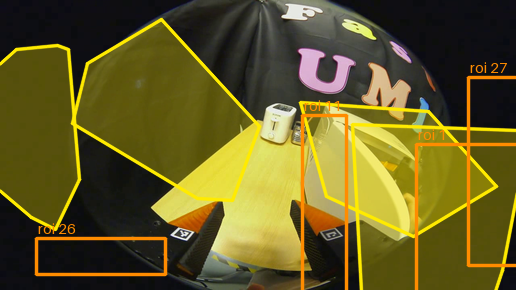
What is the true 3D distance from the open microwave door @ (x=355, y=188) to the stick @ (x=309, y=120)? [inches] 21.0 inches.
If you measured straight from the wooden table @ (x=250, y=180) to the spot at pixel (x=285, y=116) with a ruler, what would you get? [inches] 12.6 inches.
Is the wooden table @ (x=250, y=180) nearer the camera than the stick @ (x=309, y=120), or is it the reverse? The wooden table.
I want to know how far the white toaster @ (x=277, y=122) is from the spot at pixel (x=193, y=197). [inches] 17.3 inches.
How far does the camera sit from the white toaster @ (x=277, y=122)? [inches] 20.7 inches.
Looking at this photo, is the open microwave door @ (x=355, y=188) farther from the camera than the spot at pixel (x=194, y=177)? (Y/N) N.
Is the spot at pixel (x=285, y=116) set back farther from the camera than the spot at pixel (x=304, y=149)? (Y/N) N.
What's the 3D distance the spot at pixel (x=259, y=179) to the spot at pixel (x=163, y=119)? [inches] 16.2 inches.
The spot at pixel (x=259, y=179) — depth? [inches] 15.3 inches.
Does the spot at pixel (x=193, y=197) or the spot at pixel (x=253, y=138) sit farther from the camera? The spot at pixel (x=253, y=138).
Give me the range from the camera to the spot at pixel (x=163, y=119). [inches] 14.2 inches.
